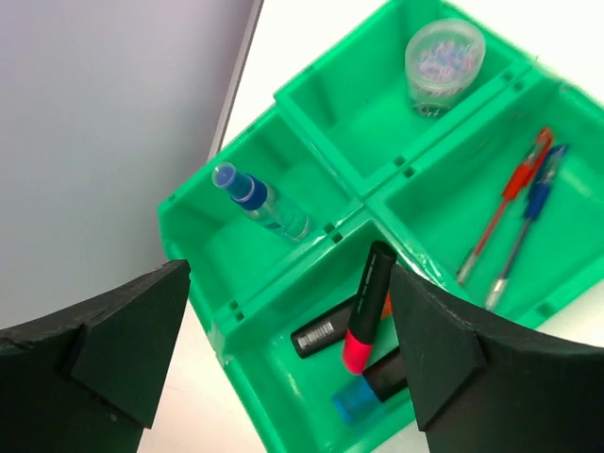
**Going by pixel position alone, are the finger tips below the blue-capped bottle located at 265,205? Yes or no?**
Yes.

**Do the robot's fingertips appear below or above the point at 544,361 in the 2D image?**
Above.

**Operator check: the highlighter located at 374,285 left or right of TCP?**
right

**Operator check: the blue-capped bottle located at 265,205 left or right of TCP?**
left

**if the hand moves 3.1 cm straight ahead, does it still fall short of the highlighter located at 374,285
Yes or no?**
Yes.

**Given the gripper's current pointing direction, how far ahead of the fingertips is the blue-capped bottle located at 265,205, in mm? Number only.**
99

